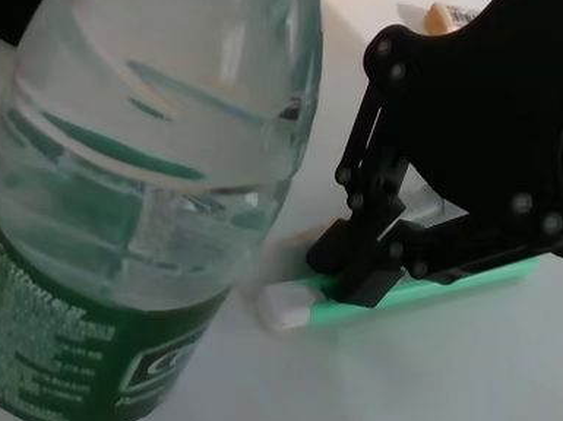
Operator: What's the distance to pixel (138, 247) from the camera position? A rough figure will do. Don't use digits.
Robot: One hundred sixty millimetres
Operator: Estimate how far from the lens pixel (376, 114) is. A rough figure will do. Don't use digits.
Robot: Two hundred sixty-six millimetres
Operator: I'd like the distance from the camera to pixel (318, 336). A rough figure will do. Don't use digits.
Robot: Two hundred ninety-seven millimetres
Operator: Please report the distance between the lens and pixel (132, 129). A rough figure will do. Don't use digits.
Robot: One hundred forty-five millimetres
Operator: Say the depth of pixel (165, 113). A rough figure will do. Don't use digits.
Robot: One hundred forty-four millimetres
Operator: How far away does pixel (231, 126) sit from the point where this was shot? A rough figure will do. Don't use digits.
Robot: One hundred forty-eight millimetres
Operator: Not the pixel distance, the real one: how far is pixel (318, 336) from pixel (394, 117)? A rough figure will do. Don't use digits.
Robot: Eighty-two millimetres
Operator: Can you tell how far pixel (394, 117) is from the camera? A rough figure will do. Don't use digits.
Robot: Two hundred fifty-six millimetres
